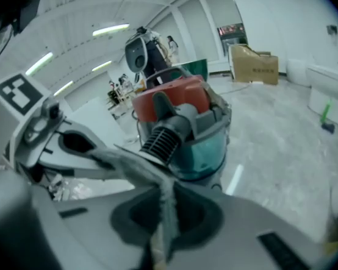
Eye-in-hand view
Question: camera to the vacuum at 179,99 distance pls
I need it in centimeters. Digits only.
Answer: 17

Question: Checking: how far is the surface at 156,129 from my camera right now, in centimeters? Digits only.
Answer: 15

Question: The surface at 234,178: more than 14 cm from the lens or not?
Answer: yep

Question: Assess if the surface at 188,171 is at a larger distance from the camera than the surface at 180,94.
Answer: yep

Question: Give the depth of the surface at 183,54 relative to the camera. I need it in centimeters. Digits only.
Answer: 268

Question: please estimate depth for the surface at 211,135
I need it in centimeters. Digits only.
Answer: 19

